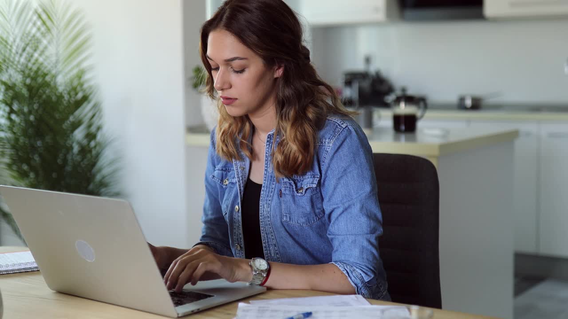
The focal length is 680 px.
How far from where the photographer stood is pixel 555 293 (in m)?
3.78

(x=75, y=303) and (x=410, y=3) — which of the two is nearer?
(x=75, y=303)

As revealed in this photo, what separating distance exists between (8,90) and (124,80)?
571 millimetres

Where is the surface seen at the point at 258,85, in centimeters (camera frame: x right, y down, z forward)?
(-6, -16, 152)

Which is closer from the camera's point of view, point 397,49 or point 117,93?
point 117,93

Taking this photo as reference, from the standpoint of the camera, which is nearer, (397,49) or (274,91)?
(274,91)

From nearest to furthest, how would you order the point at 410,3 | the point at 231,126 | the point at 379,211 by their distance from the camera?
the point at 379,211
the point at 231,126
the point at 410,3

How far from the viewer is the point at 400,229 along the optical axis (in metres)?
1.65

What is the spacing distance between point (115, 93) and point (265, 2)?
2.23 meters

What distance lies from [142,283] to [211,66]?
64cm

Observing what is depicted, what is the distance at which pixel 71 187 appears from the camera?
3.35m

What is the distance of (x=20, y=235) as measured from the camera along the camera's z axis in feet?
11.7

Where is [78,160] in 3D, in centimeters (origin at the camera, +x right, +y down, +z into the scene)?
(-102, 1, 338)

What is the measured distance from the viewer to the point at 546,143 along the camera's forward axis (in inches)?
162

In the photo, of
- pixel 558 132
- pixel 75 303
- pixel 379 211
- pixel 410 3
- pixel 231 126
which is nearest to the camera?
pixel 75 303

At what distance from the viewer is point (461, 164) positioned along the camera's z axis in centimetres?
267

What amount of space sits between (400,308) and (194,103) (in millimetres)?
2472

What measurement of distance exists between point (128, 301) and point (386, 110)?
3.74 meters

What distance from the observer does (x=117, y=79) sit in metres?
3.54

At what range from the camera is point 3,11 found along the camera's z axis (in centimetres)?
341

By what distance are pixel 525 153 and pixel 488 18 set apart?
1027 millimetres

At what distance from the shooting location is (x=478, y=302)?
2.78 meters

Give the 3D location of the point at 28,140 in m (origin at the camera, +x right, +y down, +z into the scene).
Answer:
(-1.22, -0.09, 3.25)
